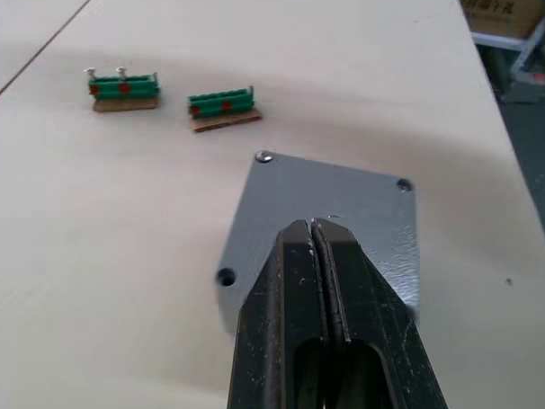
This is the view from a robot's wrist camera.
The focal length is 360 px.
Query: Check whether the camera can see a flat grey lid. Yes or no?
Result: Yes
